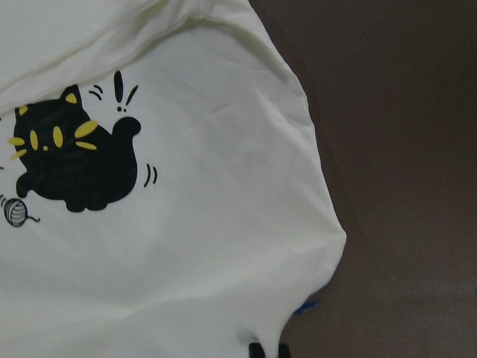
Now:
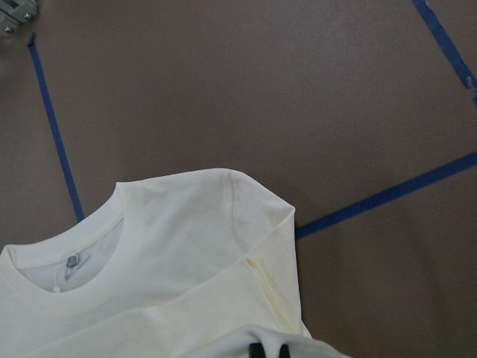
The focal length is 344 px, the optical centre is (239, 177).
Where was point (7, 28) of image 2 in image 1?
out of view
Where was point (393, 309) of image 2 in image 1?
out of view
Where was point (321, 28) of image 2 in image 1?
out of view
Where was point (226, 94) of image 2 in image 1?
out of view
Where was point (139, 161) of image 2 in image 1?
out of view
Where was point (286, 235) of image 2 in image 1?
out of view
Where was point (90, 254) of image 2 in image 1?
out of view
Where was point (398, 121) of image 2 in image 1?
out of view
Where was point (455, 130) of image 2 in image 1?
out of view
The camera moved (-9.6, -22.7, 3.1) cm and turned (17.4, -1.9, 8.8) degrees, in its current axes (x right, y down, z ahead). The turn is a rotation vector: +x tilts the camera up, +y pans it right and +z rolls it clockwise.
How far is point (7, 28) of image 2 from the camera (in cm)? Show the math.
Match in image 1: out of view, so can't triangulate
Estimated depth ≈ 44.0 cm
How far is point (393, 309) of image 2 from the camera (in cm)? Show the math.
Match in image 1: out of view, so can't triangulate
Estimated depth ≈ 28.0 cm
